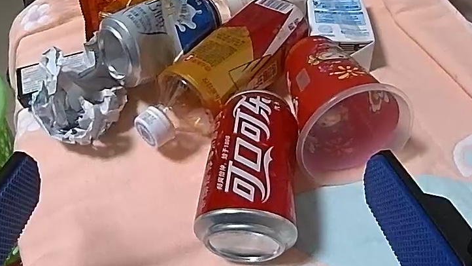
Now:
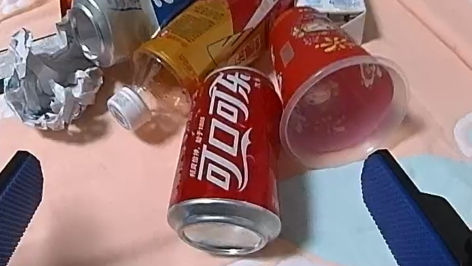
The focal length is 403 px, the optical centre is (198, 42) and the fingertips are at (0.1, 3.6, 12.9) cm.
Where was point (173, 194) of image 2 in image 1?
[200, 205]
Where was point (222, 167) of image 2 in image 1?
[246, 181]
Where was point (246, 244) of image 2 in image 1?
[265, 251]
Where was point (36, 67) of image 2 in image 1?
[66, 84]
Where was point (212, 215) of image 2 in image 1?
[237, 223]
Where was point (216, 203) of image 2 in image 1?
[241, 213]
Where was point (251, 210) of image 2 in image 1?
[272, 220]
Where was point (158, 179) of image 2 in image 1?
[181, 192]
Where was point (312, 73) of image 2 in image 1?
[327, 98]
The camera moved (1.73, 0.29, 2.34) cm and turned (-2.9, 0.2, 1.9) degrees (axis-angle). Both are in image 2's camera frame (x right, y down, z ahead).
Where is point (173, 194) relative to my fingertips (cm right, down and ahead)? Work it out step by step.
In image 1: (200, 205)
Lens distortion: large, but it mostly cancels out here
Corrected for the turn = (200, 205) rotated by (2.9, -0.2, -1.9) degrees = (204, 182)
Parallax in x = 204 - 173 = 31 px
Pixels from centre = 204 - 198 = 6 px
Depth = (focal length * move right - pixels from centre * move ahead) / parallax = (403 * 1.73 - 6 * 2.34) / 31 = (697.19 - 14.04) / 31 = 683.15 / 31 = 22.0 cm
Right of the camera ~ -1.5 cm
Down from the camera ~ 8.7 cm
From the fingertips = (right, down, depth) - fingertips = (-1.5, 8.7, 22.0) - (0.1, 3.6, 12.9) = (-1.6, 5.1, 9.1) cm
Between the fingers? no
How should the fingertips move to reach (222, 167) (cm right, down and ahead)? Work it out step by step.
In image 1: (246, 181)
Lens distortion: too large to triangulate
Depth ~ 20.6 cm
Right of the camera ~ 1.2 cm
Down from the camera ~ 6.6 cm
From the fingertips = (right, down, depth) - fingertips = (1.2, 6.6, 20.6) - (0.1, 3.6, 12.9) = (1.1, 3.0, 7.7) cm
Between the fingers? no
